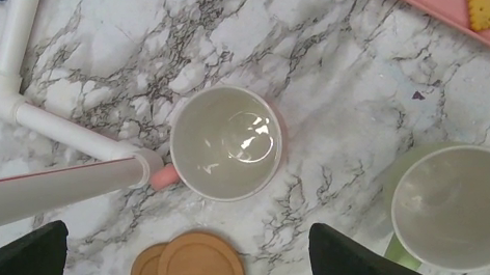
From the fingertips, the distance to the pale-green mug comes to 0.27 m.
